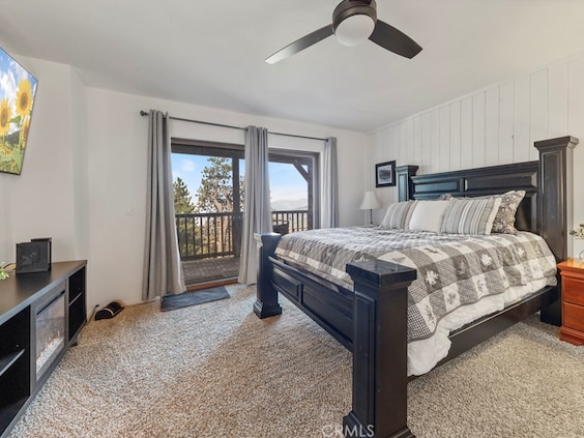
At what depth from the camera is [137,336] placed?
2.33m

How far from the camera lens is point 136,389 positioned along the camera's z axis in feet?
5.36

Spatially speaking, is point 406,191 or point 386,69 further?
point 406,191

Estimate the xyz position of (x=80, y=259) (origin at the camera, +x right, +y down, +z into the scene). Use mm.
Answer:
(-2078, 398, 2604)

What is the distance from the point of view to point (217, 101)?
330 cm

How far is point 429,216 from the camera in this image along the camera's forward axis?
276cm

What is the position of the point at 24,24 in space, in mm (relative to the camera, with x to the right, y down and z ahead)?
(-1932, -1408, 1924)

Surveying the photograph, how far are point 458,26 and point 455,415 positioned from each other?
101 inches

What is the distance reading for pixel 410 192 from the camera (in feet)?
12.4

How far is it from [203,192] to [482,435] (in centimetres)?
382

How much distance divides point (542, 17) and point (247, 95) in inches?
104

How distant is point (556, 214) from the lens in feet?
7.57

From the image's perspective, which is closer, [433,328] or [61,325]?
[433,328]

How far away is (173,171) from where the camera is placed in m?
3.51

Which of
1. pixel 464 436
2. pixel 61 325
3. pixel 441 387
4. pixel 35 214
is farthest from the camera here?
pixel 35 214

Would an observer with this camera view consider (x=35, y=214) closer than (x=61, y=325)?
No

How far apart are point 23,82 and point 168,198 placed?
1.50 m

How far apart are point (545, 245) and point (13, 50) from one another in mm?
4945

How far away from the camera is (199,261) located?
14.3ft

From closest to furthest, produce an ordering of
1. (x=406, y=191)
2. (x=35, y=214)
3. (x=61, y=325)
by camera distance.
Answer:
1. (x=61, y=325)
2. (x=35, y=214)
3. (x=406, y=191)

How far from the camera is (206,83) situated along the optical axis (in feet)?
9.25

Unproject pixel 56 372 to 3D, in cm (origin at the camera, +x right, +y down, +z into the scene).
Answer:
(-161, 105, 182)

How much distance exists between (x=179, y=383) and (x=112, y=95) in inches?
122
